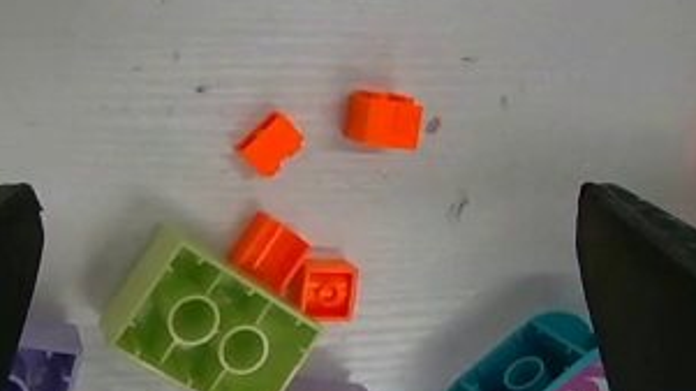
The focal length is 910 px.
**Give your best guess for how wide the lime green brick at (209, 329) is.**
0.031 m.

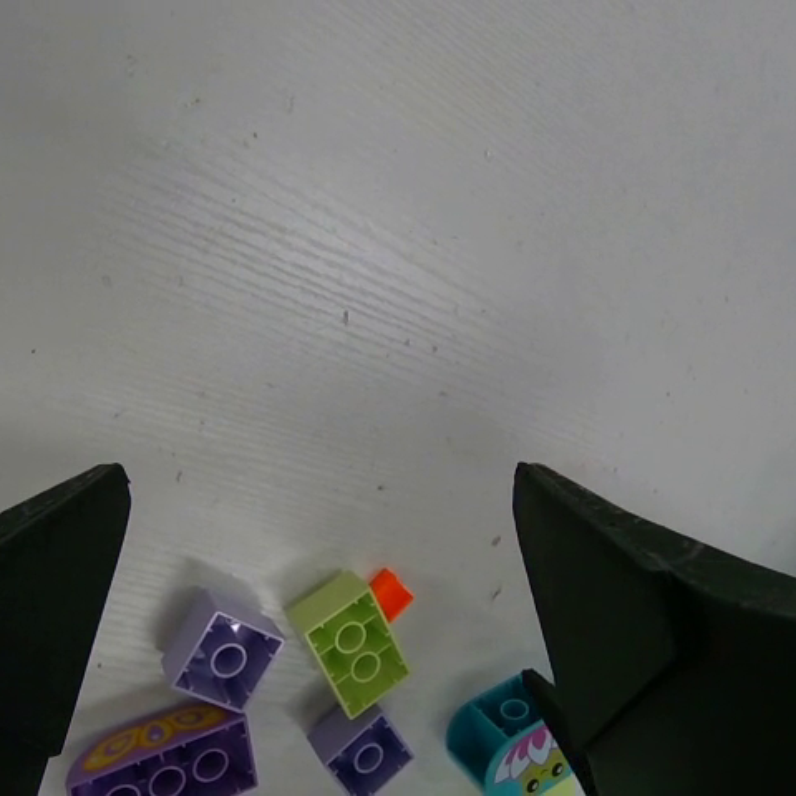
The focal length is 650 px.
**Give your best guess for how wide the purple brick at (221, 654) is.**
0.034 m.

